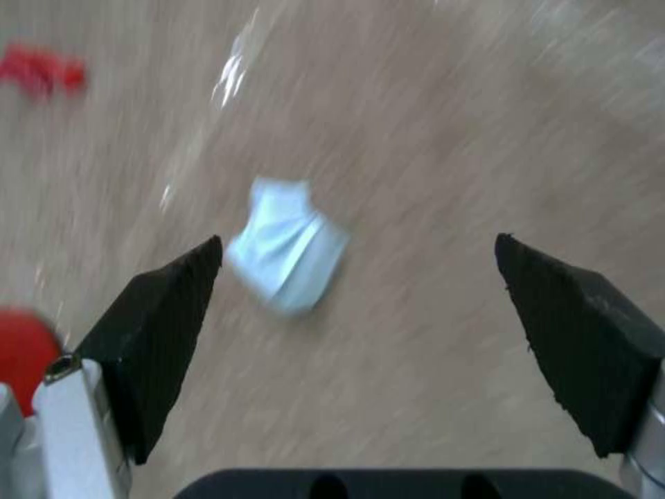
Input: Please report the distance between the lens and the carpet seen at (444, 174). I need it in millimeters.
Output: I'd say 299 mm.
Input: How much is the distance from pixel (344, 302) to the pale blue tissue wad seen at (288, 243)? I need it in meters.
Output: It comes to 0.068 m.
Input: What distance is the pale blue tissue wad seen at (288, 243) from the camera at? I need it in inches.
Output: It's roughly 12.7 in from the lens.
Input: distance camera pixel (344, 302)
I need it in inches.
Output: About 12.5 in.
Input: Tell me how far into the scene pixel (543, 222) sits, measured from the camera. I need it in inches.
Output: That's 10.3 in.
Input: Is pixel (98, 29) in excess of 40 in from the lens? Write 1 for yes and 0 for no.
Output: 0
